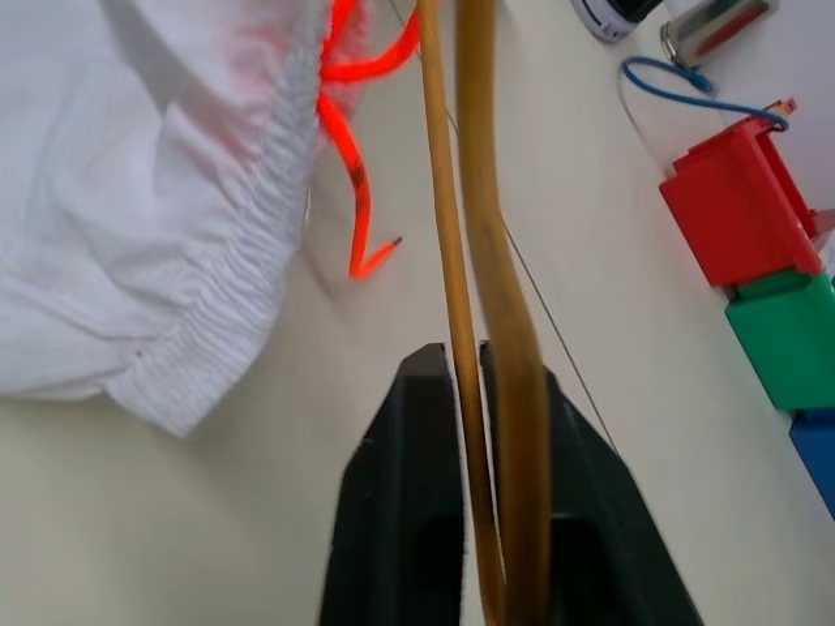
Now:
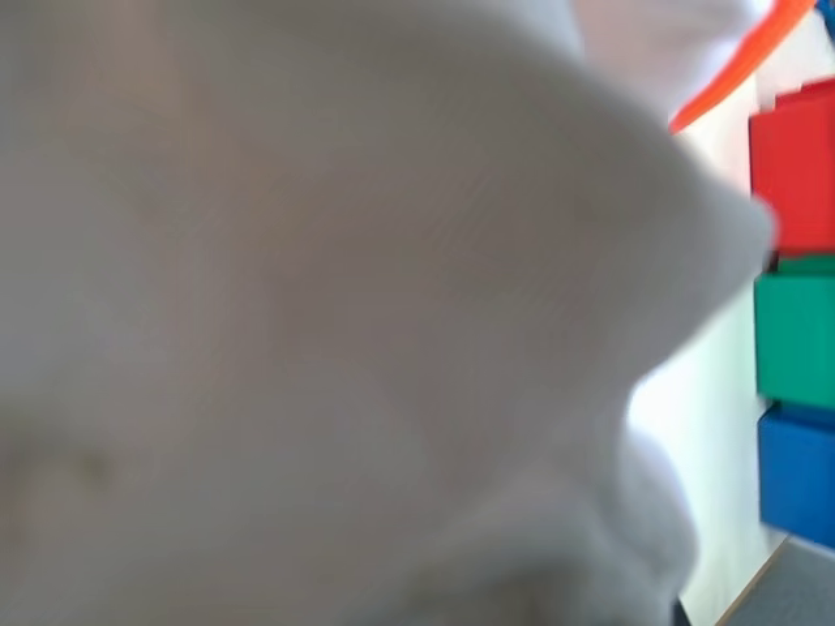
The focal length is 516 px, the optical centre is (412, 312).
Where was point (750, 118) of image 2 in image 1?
[660, 185]
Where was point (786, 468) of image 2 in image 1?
[834, 468]
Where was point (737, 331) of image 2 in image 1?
[730, 362]
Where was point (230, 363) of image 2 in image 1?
out of view
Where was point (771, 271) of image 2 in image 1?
[736, 300]
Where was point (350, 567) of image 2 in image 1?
out of view
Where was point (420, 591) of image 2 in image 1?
out of view
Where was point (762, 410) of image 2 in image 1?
[789, 423]
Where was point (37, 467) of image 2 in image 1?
out of view
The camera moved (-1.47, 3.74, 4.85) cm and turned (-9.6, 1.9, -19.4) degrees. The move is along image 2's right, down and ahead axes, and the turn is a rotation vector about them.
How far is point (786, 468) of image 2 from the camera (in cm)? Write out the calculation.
Match in image 1: (834, 468)
Lens distortion: small
With the camera's turn undone = (834, 468) rotated by (9.6, -1.9, 19.4) degrees = (729, 493)
Shift in x = 729 - 786 = -57 px
Pixels from centre = 729 - 412 = 317 px
Depth = (focal length * move right - pixels from centre * move ahead) / shift = (516 * (-1.47) - 317 * 4.85) / (-57) = (-758.52 - 1537.45) / (-57) = -2295.97 / (-57) = 40.3 cm
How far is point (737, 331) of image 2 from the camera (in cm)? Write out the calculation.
Match in image 1: (730, 362)
Lens distortion: small
With the camera's turn undone = (730, 362) rotated by (9.6, -1.9, 19.4) degrees = (683, 373)
Shift in x = 683 - 737 = -54 px
Pixels from centre = 683 - 412 = 271 px
Depth = (focal length * move right - pixels from centre * move ahead) / shift = (516 * (-1.47) - 271 * 4.85) / (-54) = (-758.52 - 1314.35) / (-54) = -2072.87 / (-54) = 38.4 cm
